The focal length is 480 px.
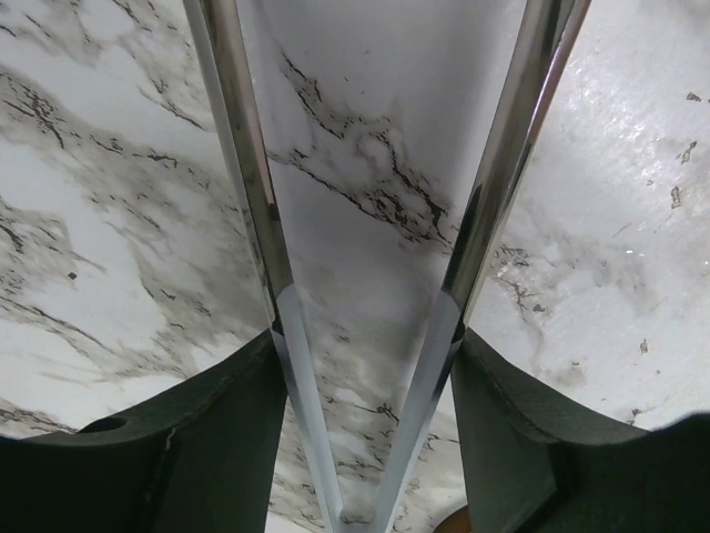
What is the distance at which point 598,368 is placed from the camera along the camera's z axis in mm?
155

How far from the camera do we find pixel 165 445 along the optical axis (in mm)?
65

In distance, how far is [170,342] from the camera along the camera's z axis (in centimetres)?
15.8

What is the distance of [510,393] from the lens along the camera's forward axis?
0.088 m

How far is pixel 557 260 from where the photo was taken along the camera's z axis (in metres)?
0.133

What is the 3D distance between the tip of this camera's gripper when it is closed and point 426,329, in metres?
0.018

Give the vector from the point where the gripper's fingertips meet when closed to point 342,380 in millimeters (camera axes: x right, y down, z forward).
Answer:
(-9, 18, 14)

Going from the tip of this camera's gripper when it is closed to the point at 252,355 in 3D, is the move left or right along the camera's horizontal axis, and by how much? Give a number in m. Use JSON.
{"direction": "left", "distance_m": 0.029}

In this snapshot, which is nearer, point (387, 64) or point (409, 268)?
point (387, 64)

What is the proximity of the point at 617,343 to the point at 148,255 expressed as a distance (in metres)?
0.146

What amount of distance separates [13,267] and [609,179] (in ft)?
0.546

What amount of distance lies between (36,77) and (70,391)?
10.8 cm

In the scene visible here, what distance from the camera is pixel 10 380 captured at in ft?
0.563

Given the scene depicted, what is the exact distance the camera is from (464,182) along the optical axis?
121 millimetres

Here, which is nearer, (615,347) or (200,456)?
(200,456)

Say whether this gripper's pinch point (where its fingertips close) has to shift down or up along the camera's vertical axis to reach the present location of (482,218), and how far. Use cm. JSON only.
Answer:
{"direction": "up", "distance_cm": 3.2}

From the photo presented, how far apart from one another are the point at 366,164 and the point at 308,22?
3.4cm

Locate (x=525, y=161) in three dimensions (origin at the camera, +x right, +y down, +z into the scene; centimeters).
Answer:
(4.1, -2.5, 11.2)

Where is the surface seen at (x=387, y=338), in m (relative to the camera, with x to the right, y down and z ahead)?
(0.011, 0.023, 0.152)

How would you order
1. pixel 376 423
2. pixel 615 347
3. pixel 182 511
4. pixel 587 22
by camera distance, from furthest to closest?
1. pixel 376 423
2. pixel 615 347
3. pixel 587 22
4. pixel 182 511

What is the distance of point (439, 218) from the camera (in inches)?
5.01

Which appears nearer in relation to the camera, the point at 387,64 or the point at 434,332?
the point at 387,64

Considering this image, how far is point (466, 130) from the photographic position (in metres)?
0.114

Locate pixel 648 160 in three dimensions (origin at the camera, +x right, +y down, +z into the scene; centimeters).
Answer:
(7.4, -2.7, 11.5)

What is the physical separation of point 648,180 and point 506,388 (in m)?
0.070

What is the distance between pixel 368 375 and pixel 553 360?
0.061 metres

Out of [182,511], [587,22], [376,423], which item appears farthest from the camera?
[376,423]
